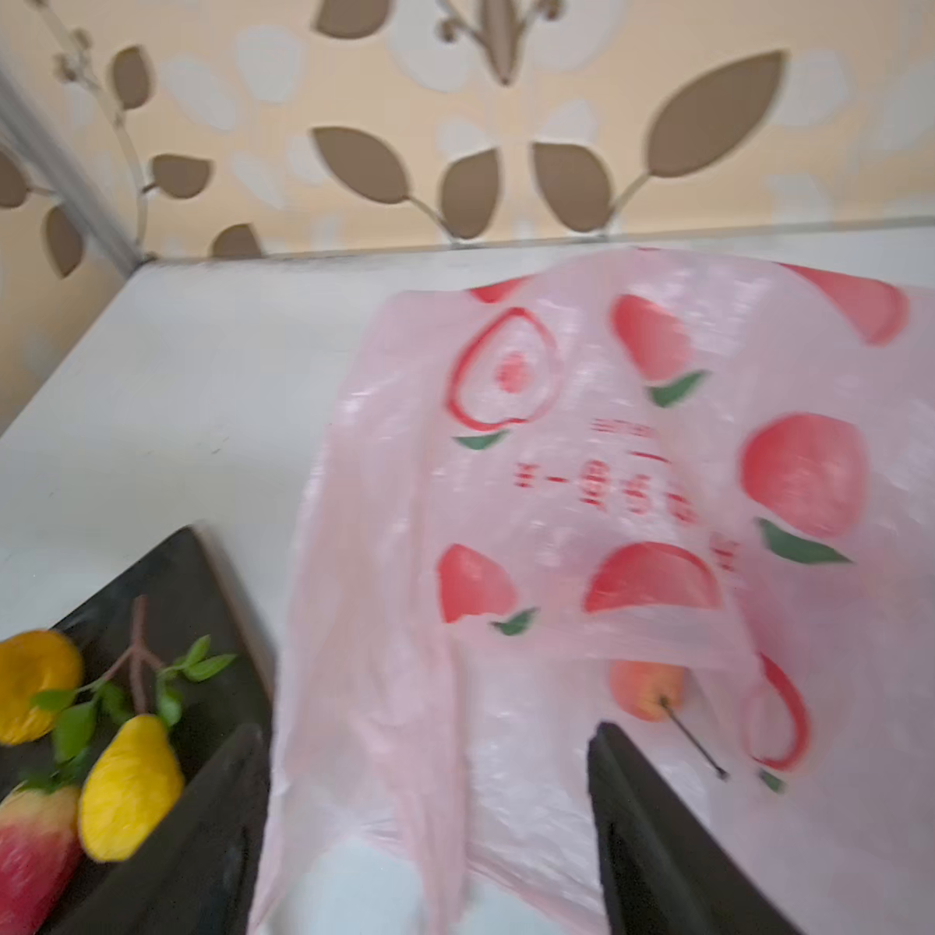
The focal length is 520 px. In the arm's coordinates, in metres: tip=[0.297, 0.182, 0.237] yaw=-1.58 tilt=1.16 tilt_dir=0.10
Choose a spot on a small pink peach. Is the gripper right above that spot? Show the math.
Small pink peach: at (646, 687)
Where the gripper would land: (534, 847)
Gap right in the image ≈ 0.066 m
Gap up in the image ≈ 0.058 m
Image right, in the arm's axes = (cos(yaw), sin(yaw)) = (cos(-1.58), sin(-1.58)) = (-0.009, -1.000)
Image up, in the arm's axes = (-sin(yaw), cos(yaw)) = (1.000, -0.009)
Move = gap right × image right + gap up × image up = 0.066 × (-0.009, -1.000) + 0.058 × (1.000, -0.009) = (0.057, -0.067) m
New position = tip + move = (0.297, 0.182) + (0.057, -0.067) = (0.354, 0.115) m
Length of the move = √(0.057² + (-0.067)²) = 0.088 m
Lined up (within 0.02 m)? 0.088 ≥ 0.02, so no
